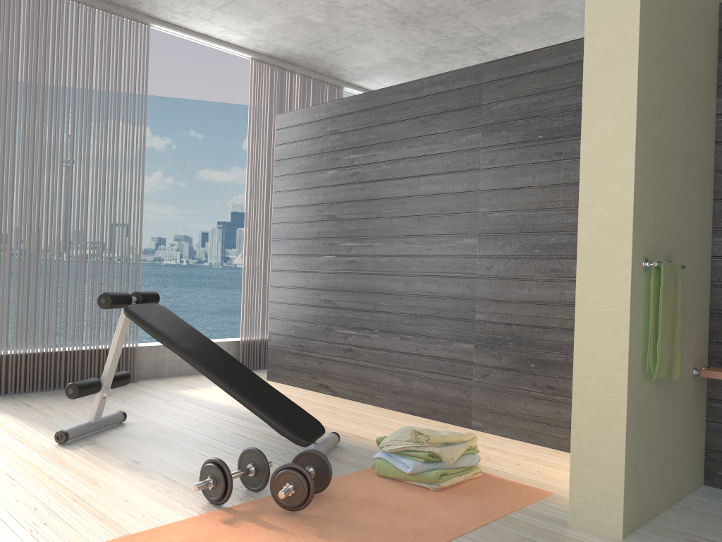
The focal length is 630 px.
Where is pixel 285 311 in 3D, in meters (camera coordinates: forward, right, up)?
(4.90, -0.59, -0.32)

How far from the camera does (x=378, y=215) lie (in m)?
4.22

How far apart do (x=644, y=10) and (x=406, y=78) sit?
395cm

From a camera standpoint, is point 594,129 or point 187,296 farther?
point 187,296

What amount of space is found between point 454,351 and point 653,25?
6.85 ft

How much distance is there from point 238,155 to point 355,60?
95.9ft

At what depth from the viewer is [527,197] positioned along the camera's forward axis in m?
3.43

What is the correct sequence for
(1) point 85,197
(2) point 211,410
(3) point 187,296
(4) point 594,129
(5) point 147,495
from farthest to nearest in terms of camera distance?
1. (3) point 187,296
2. (1) point 85,197
3. (2) point 211,410
4. (5) point 147,495
5. (4) point 594,129

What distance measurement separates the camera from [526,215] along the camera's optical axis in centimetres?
343

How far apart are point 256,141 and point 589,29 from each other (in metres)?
3.70

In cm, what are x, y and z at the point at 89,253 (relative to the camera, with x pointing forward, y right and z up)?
(448, -195, 13)

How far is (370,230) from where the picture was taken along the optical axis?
14.0ft

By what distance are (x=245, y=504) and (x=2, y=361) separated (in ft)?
8.57

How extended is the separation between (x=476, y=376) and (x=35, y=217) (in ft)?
10.2

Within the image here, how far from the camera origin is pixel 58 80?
14.3 feet

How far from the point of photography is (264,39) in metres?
5.10

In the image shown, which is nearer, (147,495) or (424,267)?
(147,495)

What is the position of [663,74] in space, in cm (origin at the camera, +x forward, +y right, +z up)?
(233, 113, 73)

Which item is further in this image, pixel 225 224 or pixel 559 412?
pixel 225 224

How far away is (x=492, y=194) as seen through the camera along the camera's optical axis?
11.8 ft

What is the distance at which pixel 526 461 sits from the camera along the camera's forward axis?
119 inches

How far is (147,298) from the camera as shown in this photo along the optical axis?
3312 millimetres

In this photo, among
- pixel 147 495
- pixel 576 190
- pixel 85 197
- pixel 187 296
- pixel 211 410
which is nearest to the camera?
pixel 147 495
